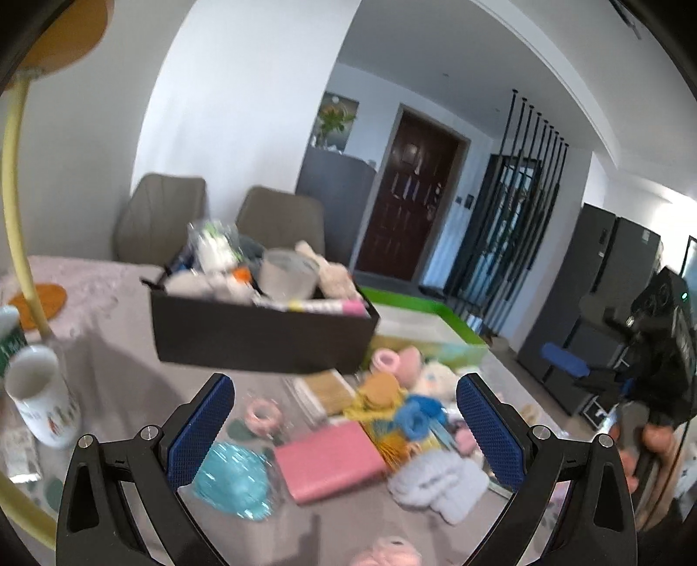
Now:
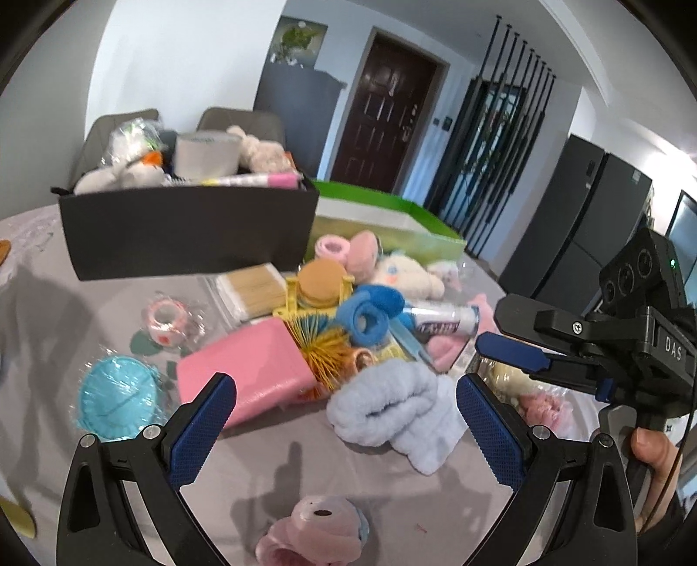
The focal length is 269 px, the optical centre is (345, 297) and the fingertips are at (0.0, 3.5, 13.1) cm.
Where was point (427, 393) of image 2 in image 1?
[457, 471]
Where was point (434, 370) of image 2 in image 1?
[460, 454]
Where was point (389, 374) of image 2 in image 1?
[432, 459]
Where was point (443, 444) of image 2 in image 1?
[466, 504]
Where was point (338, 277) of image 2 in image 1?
[394, 388]
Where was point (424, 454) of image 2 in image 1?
[453, 511]
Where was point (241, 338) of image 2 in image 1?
[329, 435]
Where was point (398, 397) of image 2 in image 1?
[438, 474]
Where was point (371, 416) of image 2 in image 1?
[422, 487]
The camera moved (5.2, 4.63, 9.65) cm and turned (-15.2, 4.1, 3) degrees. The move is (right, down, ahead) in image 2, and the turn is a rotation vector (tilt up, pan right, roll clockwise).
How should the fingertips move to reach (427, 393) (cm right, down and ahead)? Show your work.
In image 1: (457, 471)
Lens distortion: too large to triangulate
Depth by eye ≈ 19.2 cm
Right of the camera ≈ 6.3 cm
Down from the camera ≈ 7.4 cm
From the fingertips = (right, down, depth) − fingertips = (6.3, 7.4, 19.2) − (0.0, 3.5, 13.1) = (6.3, 3.9, 6.1) cm
Between the fingers? no
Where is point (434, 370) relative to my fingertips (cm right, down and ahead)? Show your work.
In image 1: (460, 454)
Lens distortion: too large to triangulate
Depth by eye ≈ 26.1 cm
Right of the camera ≈ 9.1 cm
Down from the camera ≈ 7.6 cm
From the fingertips = (right, down, depth) − fingertips = (9.1, 7.6, 26.1) − (0.0, 3.5, 13.1) = (9.1, 4.1, 13.0) cm
Between the fingers? no
